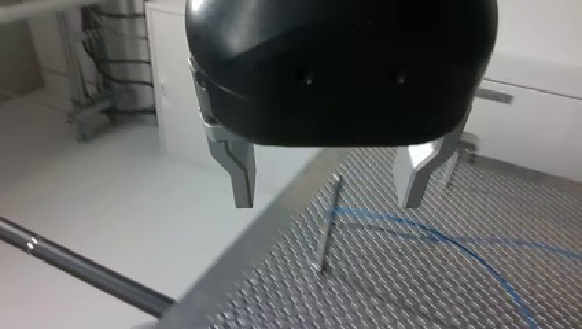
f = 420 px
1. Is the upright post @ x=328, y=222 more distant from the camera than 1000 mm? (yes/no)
no
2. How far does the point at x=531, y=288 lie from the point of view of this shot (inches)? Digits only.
22.7
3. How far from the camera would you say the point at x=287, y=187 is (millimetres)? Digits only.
728
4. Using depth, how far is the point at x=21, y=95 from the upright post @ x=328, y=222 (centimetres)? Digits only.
257.2
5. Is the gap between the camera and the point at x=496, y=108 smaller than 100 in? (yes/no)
yes
